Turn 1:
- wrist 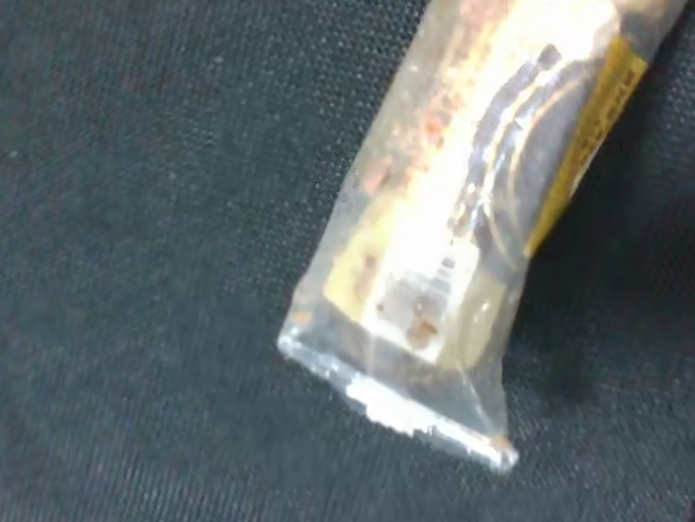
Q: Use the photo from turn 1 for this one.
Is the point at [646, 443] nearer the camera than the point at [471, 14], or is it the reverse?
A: the point at [471, 14]
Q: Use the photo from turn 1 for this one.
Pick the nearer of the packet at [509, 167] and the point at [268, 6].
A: the packet at [509, 167]
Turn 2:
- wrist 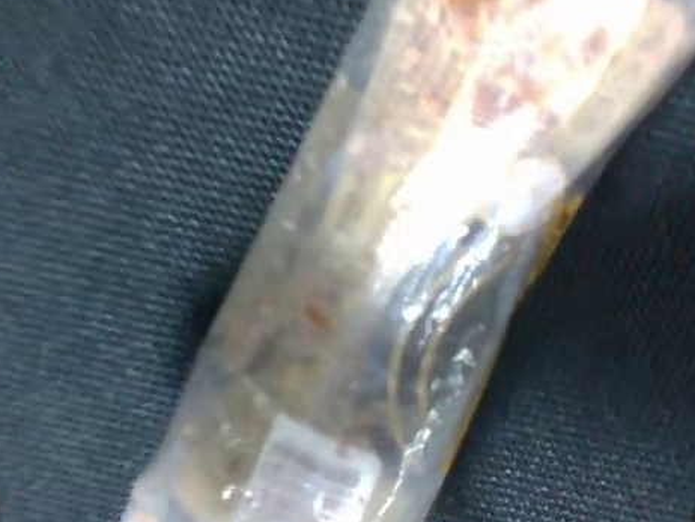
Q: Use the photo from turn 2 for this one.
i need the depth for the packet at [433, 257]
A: 12.0 centimetres
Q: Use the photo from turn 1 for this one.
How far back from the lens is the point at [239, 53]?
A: 20.2 centimetres
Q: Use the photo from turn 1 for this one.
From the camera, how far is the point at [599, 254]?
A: 20.0 centimetres
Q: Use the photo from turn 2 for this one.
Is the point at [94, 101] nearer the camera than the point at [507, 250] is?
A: no
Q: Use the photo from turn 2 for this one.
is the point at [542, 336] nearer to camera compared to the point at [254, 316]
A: no
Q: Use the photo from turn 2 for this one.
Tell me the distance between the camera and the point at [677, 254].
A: 15.5 centimetres
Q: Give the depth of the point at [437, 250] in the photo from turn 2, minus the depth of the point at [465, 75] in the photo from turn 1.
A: -4.8 centimetres
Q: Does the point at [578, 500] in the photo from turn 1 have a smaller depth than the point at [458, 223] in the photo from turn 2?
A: no
